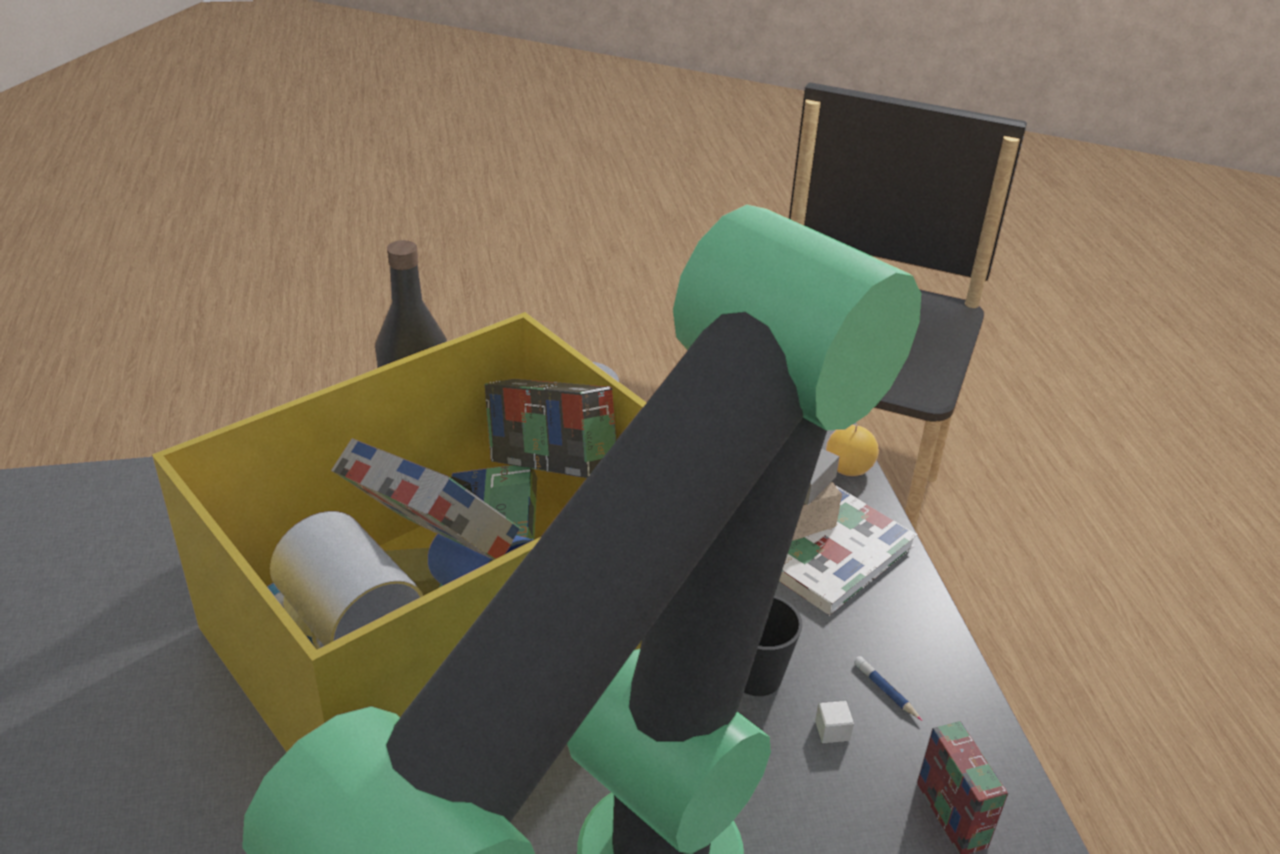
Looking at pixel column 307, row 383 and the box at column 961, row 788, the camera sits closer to the box at column 961, row 788.
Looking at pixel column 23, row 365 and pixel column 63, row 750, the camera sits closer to pixel column 63, row 750.
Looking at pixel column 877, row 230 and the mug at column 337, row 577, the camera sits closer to the mug at column 337, row 577.
